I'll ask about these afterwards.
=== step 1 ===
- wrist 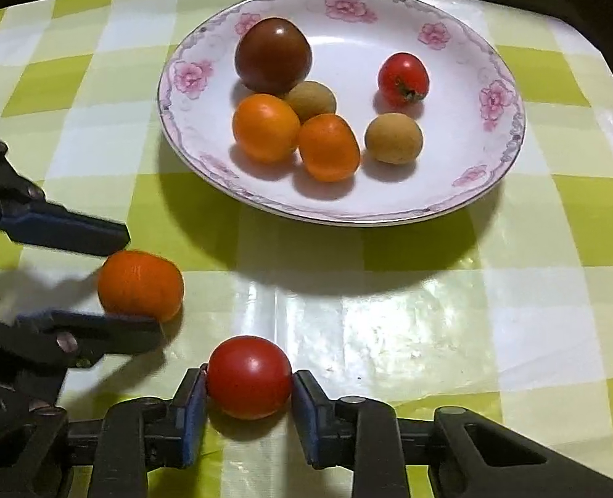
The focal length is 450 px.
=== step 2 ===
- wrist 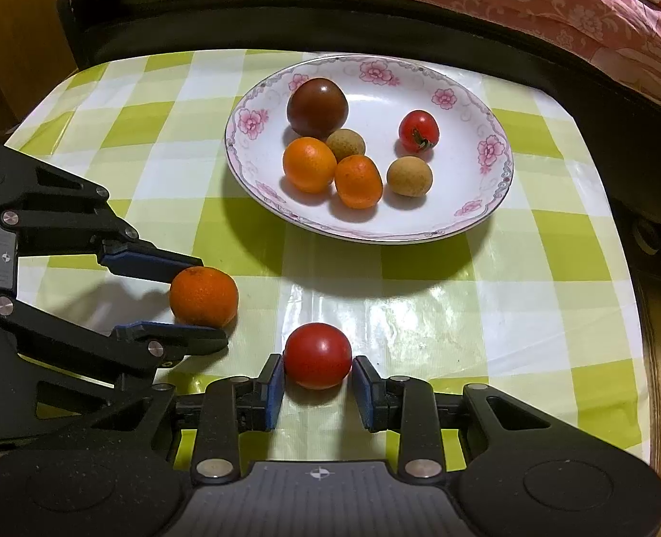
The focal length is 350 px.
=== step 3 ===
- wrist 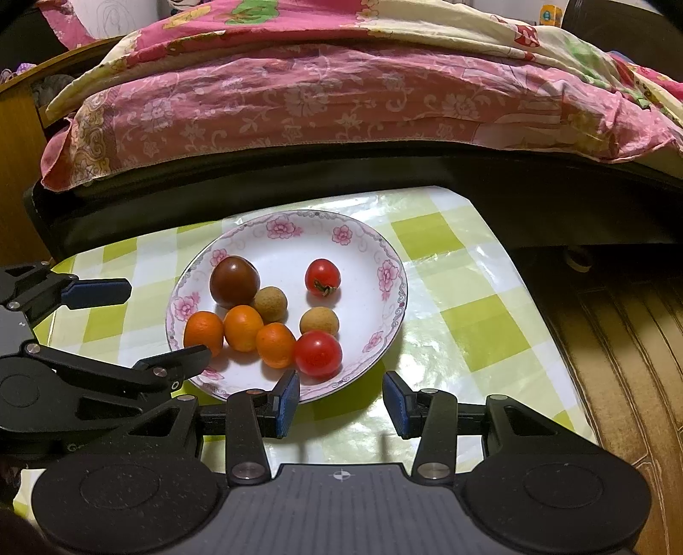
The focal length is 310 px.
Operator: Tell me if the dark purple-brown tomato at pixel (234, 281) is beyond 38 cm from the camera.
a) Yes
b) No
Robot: b
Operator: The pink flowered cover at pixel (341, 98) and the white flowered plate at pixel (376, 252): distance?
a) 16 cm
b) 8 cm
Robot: a
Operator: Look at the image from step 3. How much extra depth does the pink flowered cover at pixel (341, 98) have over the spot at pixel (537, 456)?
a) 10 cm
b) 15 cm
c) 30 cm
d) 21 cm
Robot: d
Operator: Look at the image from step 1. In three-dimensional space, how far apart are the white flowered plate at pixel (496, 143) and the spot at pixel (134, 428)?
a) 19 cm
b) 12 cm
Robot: a
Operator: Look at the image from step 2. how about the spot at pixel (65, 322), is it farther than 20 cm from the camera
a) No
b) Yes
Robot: a
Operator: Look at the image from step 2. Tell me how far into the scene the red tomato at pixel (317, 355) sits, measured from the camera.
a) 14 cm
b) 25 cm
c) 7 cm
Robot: a
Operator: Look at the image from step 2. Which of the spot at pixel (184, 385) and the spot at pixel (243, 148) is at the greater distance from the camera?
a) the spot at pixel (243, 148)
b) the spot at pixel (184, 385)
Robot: a
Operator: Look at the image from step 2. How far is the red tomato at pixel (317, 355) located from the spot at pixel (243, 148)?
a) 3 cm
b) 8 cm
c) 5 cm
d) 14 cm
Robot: d
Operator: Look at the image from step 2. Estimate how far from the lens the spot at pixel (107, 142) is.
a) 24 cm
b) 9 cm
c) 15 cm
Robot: a
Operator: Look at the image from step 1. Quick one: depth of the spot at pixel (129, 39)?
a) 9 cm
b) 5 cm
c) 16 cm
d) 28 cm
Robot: d
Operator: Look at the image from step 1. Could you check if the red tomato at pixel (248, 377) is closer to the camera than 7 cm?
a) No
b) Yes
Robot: a
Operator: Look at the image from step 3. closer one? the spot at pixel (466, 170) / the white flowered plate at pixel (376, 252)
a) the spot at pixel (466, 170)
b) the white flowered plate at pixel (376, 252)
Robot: b
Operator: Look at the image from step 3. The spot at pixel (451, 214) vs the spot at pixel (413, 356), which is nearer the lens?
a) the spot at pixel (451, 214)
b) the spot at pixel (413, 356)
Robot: b
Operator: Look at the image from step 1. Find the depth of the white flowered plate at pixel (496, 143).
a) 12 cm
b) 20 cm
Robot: b
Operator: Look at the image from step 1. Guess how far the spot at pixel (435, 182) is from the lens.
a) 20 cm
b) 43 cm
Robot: a
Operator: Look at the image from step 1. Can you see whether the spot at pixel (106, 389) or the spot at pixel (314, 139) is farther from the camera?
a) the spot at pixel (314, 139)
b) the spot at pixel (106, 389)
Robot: a
